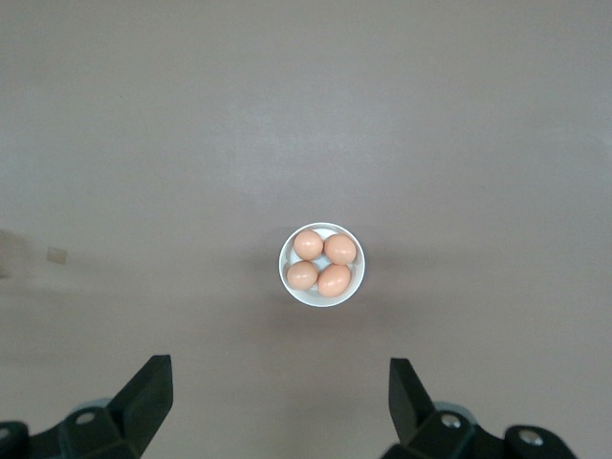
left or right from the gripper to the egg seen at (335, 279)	right
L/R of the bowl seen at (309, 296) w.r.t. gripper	right
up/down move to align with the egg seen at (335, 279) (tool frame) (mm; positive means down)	50
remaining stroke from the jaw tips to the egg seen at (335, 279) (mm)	353
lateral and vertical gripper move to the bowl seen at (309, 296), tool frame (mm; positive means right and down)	(16, 78)
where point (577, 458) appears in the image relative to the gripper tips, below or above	below
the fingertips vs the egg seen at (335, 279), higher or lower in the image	lower
